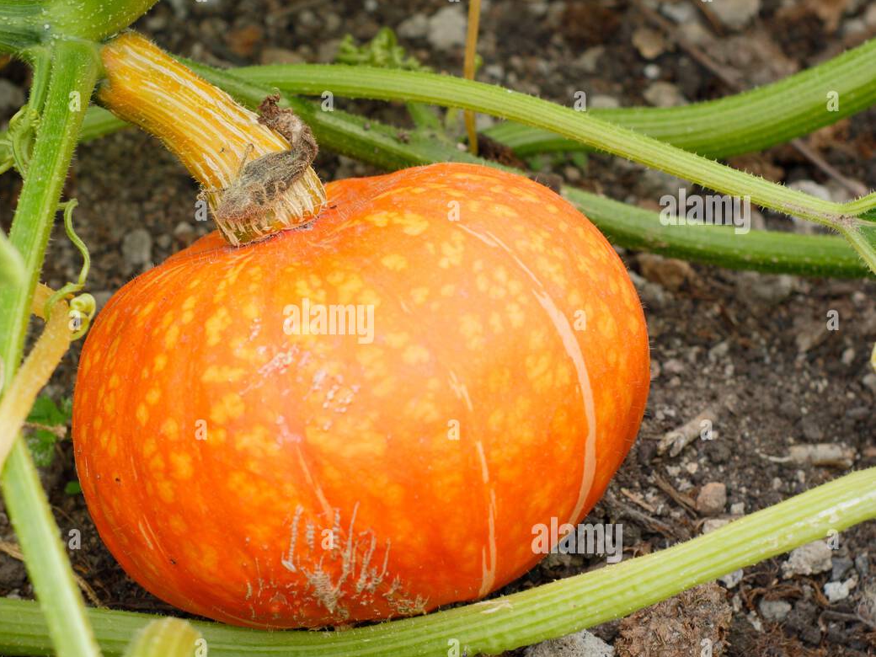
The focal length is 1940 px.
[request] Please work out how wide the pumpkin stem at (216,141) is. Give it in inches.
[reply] 1.3 inches
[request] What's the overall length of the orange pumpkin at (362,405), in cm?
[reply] 17.3 centimeters
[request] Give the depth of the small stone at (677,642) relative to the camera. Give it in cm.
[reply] 62.8 centimeters
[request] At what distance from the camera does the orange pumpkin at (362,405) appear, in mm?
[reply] 556 millimeters
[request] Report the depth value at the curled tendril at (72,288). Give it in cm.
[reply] 57.0 centimeters
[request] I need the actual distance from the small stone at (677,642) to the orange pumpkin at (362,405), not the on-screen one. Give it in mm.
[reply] 148 millimeters
